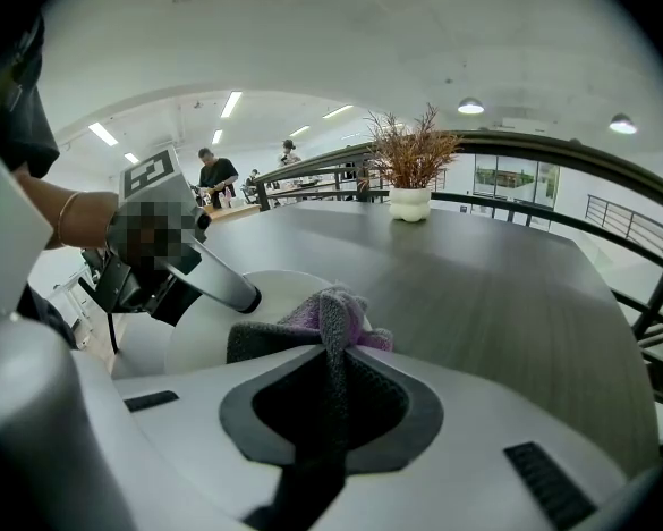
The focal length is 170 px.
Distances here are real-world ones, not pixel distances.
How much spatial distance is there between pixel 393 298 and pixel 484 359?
10.0 cm

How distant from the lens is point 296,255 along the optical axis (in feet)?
0.995

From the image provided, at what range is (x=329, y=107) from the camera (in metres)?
3.903

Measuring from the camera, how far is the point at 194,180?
4.724 metres

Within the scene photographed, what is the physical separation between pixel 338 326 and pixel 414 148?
0.401 m

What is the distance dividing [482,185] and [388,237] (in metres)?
8.194

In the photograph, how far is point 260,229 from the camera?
522 millimetres

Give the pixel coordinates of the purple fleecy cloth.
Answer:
(328, 321)

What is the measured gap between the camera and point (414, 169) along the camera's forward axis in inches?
13.15

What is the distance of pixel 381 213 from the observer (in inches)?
19.60

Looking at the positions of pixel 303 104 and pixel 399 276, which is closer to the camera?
pixel 399 276

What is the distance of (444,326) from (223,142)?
7.272 m

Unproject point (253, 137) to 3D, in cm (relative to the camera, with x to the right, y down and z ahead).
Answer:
(-280.3, -452.8, 496.9)

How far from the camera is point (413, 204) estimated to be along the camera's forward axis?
1.212ft

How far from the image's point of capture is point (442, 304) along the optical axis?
0.154 m

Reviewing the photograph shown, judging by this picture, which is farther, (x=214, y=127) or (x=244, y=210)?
(x=214, y=127)

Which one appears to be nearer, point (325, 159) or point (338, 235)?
point (338, 235)

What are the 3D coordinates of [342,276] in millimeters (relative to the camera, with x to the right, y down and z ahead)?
(15, 14, 226)
